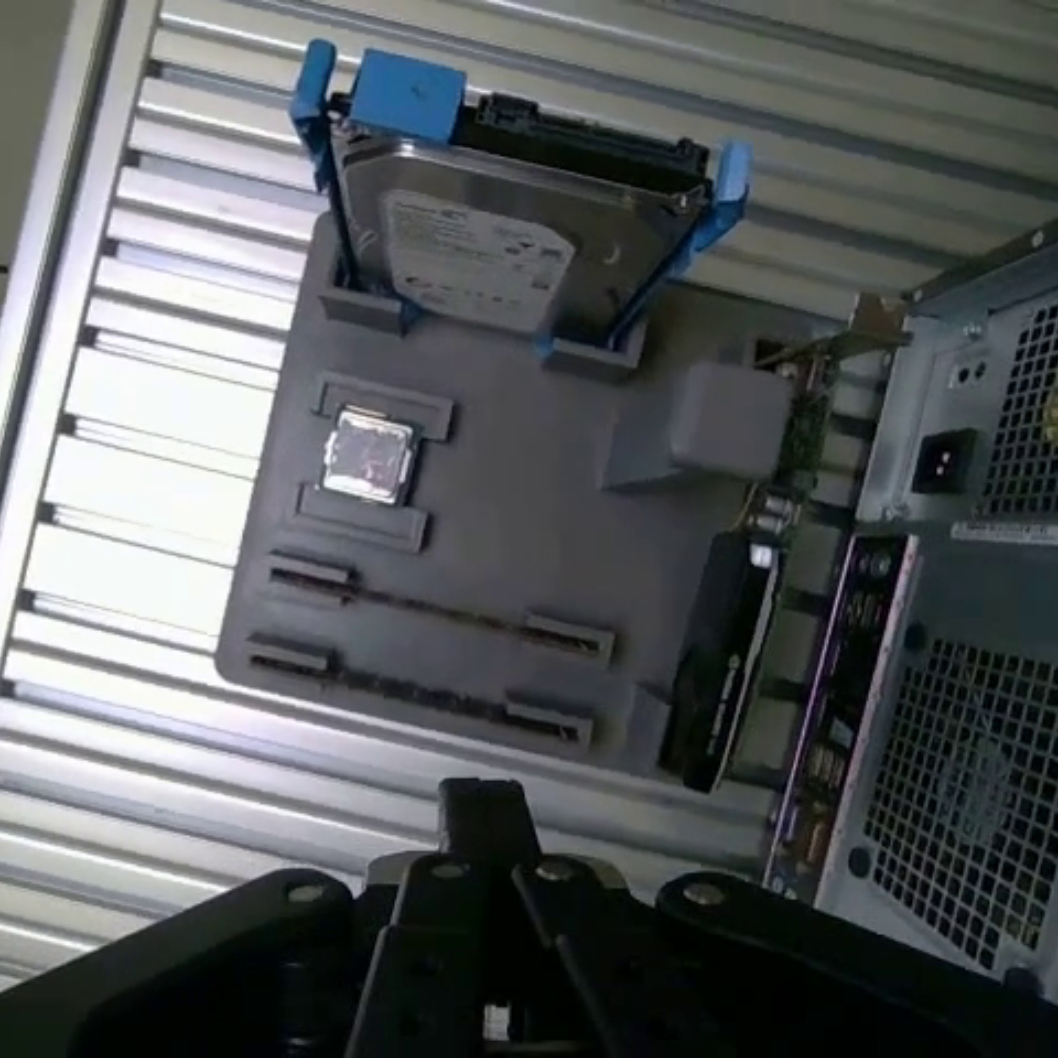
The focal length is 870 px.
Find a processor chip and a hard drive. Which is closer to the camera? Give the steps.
Processor chip: pixel (371, 446), depth ≈ 35.7 cm
Hard drive: pixel (490, 210), depth ≈ 24.5 cm
Depths: 24.5 < 35.7
Closer to the camera: hard drive
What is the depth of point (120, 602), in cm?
37.8
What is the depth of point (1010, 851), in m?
0.239
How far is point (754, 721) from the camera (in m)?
0.379
